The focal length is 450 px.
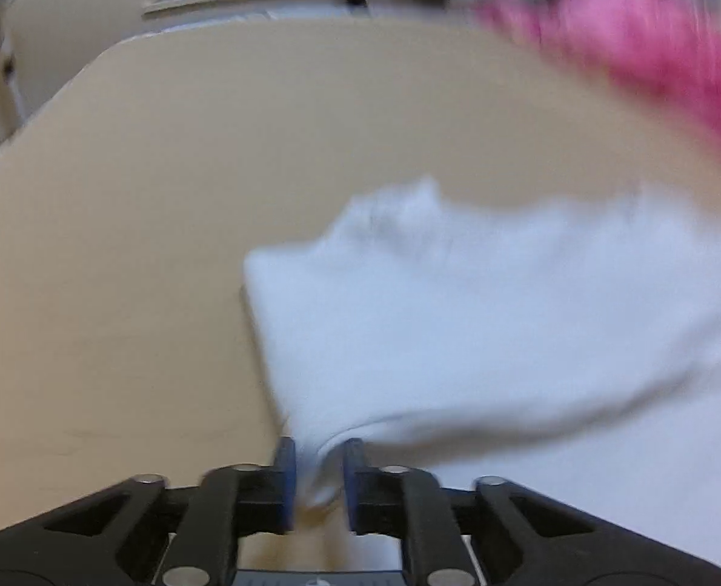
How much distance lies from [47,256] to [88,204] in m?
0.072

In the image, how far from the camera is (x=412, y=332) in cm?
22.3

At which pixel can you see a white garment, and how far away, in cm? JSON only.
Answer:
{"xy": [505, 322], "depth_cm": 23.5}

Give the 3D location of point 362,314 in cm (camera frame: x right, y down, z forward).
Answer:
(0.1, 1.1, 23.0)

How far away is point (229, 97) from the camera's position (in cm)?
53.3

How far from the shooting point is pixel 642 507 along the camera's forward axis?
0.167 metres

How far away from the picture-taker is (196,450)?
19.1cm

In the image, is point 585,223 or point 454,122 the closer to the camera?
point 585,223

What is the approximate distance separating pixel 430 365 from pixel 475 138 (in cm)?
33.3

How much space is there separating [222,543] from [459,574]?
0.041 m

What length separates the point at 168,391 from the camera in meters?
0.214

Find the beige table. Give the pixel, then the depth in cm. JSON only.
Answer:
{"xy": [122, 236], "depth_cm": 31.2}

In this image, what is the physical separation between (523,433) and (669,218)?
11.09 inches

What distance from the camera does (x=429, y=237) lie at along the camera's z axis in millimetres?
279

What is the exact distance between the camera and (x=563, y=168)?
1.401 feet

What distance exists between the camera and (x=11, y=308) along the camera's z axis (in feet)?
0.835

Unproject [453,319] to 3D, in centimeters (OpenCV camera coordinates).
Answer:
(4.9, 1.3, 23.3)

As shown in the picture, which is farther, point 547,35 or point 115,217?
point 547,35

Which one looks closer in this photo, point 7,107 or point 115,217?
point 115,217
